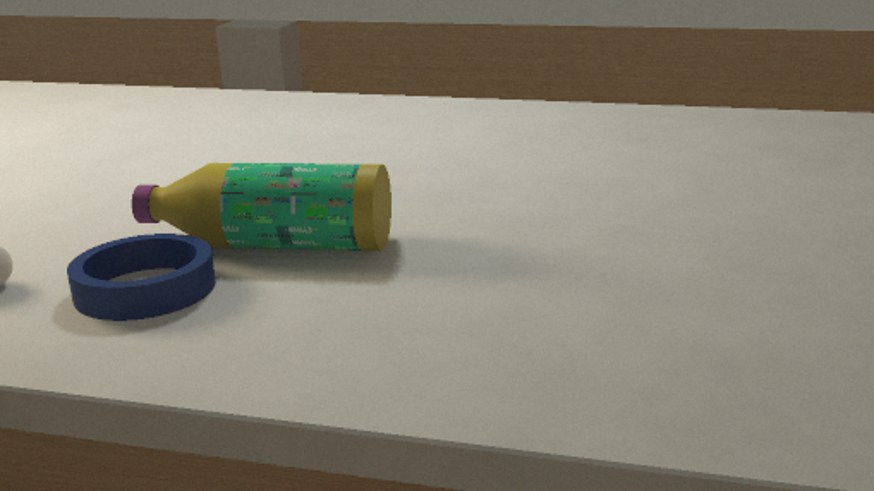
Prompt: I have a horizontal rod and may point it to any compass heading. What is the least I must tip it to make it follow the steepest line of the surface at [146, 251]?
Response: 90 degrees.

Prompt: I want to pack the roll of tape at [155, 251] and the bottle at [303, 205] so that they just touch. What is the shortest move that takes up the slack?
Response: 0.4 inches.

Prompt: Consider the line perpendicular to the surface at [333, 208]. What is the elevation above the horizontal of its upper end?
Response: 18 degrees.

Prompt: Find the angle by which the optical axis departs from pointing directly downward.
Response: 68 degrees.

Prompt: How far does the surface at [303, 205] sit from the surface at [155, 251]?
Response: 4.5 inches.

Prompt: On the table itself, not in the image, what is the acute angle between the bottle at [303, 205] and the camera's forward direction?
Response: 80 degrees.

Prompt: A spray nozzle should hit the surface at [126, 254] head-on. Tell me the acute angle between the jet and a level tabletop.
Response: 0 degrees.

